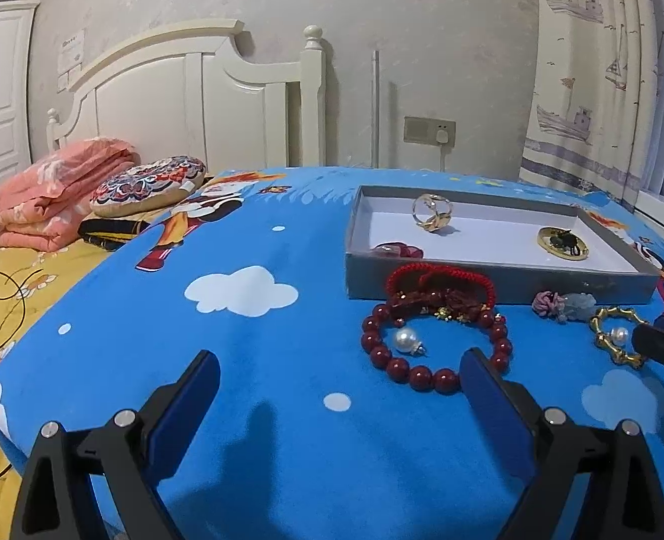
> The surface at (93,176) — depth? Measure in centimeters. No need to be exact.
84 centimeters
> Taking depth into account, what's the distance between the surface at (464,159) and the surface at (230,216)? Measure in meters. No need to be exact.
0.89 meters
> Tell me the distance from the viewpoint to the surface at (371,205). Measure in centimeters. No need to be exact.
34 centimeters
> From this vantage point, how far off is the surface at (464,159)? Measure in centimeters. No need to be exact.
95 centimeters
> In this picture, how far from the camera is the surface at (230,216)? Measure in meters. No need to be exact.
0.36 meters
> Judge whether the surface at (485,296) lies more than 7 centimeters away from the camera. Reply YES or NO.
YES
